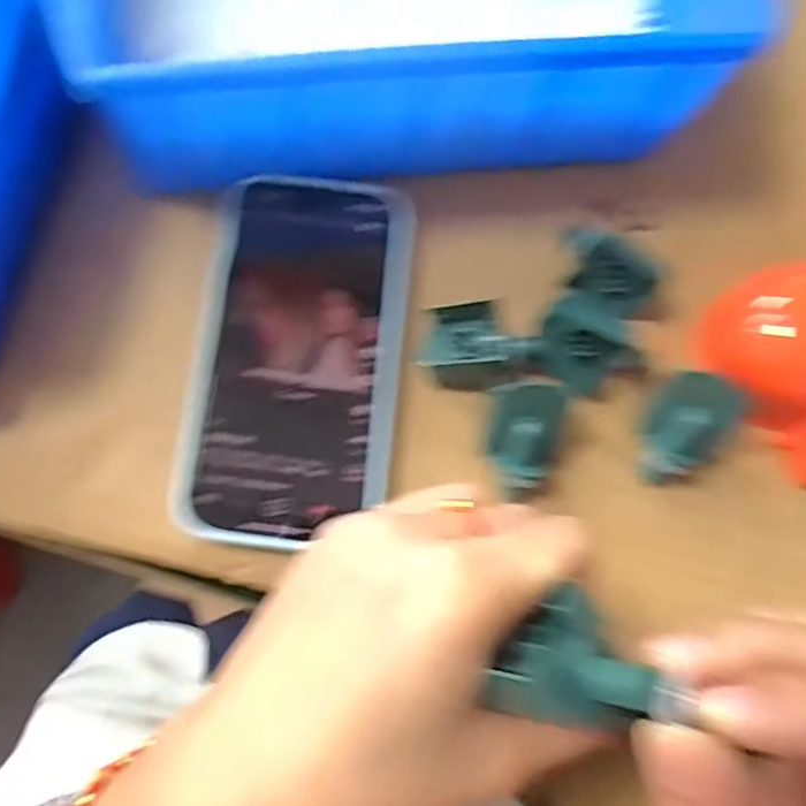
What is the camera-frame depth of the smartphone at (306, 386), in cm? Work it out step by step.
Edge pixels: (327, 179), (271, 549)
Physical span parallel to the image plane ≈ 14.8 cm
Apparent span = sqrt((327 - 271)^2 + (549 - 179)^2) = 374 px
Focal length ≈ 640 px
Distance from the camera = focal length * physical span / apparent span = 640 * 14.8 / 374 = 25.3 cm
